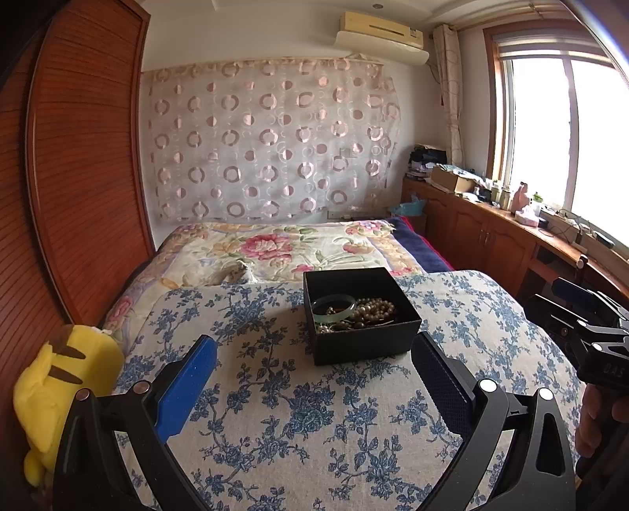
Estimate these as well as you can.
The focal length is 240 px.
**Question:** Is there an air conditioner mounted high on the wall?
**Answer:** Yes, an air conditioner is mounted high on the wall.

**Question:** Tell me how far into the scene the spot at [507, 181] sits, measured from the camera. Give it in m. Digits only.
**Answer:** 1.48

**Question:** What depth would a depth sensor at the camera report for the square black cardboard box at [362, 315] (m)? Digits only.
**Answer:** 0.32

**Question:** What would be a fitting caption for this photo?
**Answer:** Black grippers reach toward an open box of jewelry in a sunlit bedroom.

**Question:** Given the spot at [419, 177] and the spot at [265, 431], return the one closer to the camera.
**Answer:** spot at [265, 431]

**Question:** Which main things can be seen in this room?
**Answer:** In view are a bed with floral covers, an open black box with a bangle and beads, a yellow plush toy, a curtain, an air conditioner, a window, wooden cabinets and black grippers.

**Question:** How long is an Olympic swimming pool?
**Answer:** 50 meters

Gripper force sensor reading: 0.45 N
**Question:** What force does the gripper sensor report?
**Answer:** 0.45 N

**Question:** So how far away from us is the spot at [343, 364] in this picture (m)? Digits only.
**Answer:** 0.28

